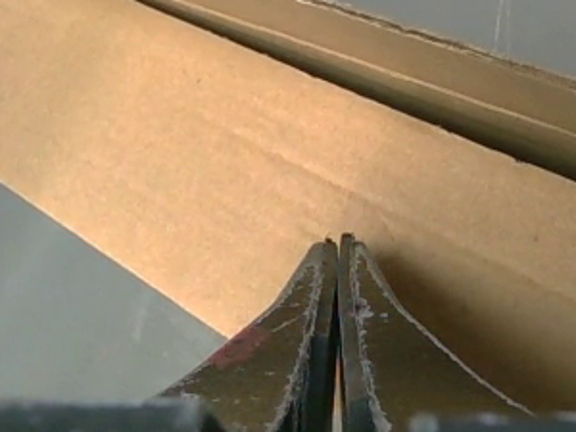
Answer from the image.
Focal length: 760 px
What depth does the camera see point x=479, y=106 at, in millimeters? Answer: ~152 mm
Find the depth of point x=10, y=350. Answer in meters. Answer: ~0.424 m
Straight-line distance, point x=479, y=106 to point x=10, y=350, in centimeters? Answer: ~34.3 cm
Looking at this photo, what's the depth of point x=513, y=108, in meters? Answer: ~0.144 m
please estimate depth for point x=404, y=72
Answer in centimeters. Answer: ~15.6 cm
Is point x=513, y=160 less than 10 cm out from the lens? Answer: no
